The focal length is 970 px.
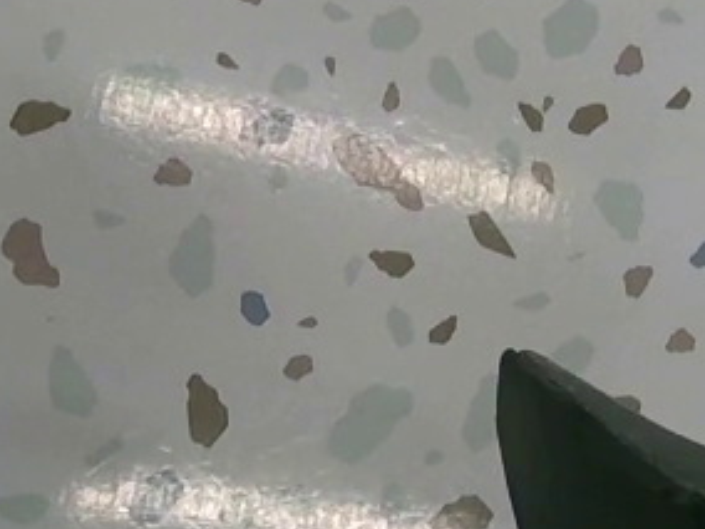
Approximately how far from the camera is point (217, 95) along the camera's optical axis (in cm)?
25.8

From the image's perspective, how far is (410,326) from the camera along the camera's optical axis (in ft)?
0.913

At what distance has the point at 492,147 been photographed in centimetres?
28.5

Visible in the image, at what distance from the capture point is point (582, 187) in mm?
295

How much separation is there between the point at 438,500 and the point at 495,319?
2.14 inches

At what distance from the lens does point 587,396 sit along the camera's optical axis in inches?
4.86

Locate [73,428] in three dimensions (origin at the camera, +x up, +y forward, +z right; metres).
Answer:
(-0.043, 0.249, -0.073)

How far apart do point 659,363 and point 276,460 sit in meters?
0.122

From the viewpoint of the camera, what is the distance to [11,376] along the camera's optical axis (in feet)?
0.799

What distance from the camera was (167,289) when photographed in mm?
256

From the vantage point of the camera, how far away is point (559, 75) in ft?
0.956

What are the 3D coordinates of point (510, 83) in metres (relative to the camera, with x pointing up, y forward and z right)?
(0.053, 0.286, 0.046)

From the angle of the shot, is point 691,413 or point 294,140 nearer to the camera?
point 294,140

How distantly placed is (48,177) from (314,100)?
75 mm

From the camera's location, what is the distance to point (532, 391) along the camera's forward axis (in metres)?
0.134

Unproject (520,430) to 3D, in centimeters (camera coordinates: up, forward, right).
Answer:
(-2.3, 14.0, 2.3)

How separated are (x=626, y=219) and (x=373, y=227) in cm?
8.1

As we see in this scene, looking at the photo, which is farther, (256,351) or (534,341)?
(534,341)

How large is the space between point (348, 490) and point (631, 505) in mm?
180

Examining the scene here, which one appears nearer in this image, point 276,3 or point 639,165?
point 276,3

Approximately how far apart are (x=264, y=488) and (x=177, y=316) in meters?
0.053
